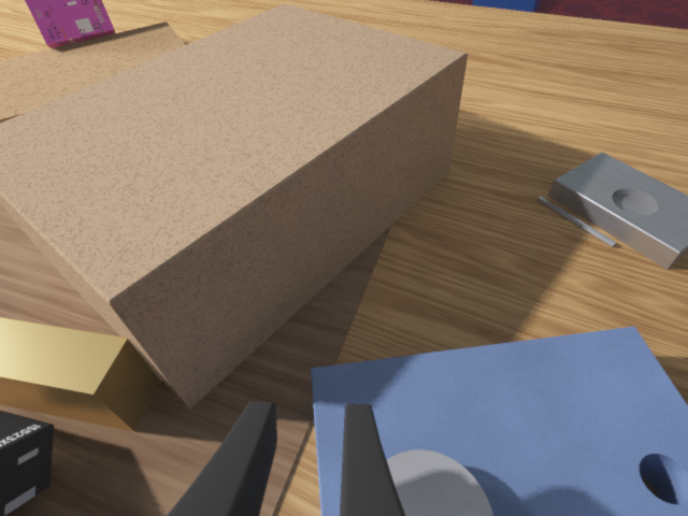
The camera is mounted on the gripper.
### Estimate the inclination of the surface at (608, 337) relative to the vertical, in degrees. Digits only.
89

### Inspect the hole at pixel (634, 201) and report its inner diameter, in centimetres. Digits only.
2

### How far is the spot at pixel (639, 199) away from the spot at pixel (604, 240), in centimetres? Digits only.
3

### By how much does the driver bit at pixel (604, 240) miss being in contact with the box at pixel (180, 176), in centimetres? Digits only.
5

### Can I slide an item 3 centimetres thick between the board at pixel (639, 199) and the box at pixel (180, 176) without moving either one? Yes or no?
yes

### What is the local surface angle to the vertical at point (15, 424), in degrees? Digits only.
46

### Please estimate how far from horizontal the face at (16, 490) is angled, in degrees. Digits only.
90

